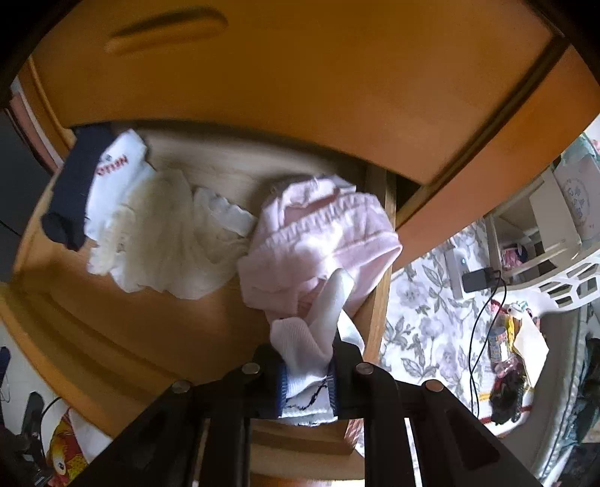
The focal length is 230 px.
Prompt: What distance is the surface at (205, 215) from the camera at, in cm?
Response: 19.3 cm

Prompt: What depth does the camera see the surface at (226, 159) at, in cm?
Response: 23.8 cm

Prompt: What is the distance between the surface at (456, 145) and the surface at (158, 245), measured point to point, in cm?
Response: 24.3 cm

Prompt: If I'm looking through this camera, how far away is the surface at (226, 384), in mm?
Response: 68 mm

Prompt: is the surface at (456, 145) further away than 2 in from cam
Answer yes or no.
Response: Yes

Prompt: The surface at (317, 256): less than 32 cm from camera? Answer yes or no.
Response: Yes

